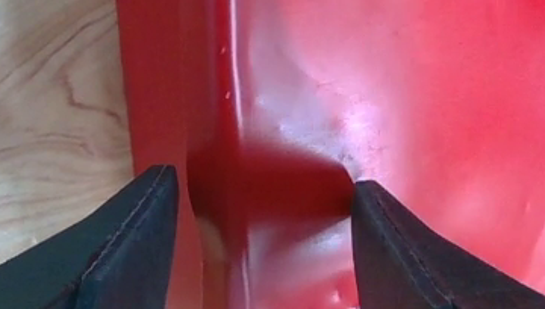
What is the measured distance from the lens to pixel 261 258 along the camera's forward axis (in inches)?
5.63

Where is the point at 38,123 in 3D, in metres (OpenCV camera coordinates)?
(-0.063, -0.008, 0.175)

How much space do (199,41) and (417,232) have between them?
5.4cm

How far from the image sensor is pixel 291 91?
0.13 m

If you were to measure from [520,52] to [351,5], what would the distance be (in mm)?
61

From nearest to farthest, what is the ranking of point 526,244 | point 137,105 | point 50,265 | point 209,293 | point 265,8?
point 50,265 → point 265,8 → point 209,293 → point 137,105 → point 526,244

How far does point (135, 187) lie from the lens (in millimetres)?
129

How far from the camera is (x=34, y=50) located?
0.17 metres

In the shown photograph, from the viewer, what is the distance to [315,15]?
0.428 ft

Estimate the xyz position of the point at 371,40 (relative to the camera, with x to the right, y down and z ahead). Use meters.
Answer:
(0.022, -0.025, 0.142)

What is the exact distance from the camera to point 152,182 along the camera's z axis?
0.13 meters

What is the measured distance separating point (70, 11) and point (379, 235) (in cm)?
10.6

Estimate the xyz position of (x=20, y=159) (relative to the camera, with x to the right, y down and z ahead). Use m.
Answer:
(-0.068, 0.001, 0.175)

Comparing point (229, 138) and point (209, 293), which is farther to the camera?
point (209, 293)

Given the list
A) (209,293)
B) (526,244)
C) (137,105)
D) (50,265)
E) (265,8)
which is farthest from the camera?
(526,244)

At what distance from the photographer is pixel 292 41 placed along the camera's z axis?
129 millimetres

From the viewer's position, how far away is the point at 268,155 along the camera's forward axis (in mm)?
135

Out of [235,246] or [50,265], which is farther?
[235,246]

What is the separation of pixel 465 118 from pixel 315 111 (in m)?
0.05

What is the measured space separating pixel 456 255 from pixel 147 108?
0.311ft

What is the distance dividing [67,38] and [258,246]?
0.08m

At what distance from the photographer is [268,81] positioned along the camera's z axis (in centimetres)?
12.9
